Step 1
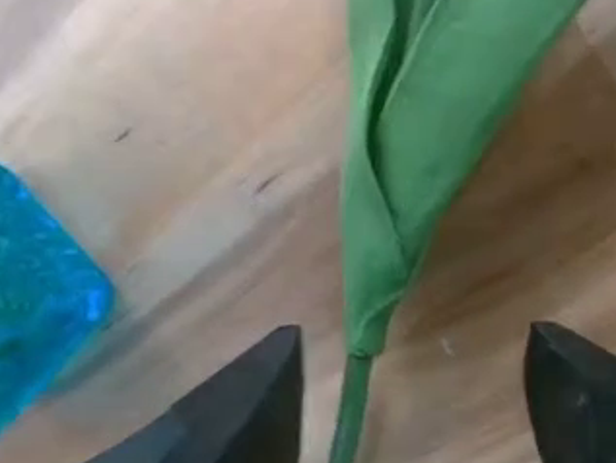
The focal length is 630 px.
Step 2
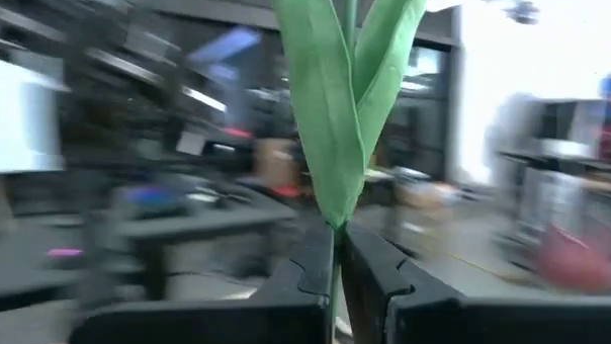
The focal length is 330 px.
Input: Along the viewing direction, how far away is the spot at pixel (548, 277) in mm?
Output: 2627 mm
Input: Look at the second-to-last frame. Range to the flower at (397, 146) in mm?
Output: 94 mm
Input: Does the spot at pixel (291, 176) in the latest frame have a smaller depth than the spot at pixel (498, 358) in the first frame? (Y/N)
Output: N
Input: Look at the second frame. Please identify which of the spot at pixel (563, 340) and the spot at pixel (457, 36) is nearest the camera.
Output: The spot at pixel (563, 340)
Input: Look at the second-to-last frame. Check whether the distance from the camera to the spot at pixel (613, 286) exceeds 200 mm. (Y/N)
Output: N
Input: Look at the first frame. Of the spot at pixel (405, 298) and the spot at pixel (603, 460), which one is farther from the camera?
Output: The spot at pixel (405, 298)
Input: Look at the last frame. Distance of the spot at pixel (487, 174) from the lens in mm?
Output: 4407 mm
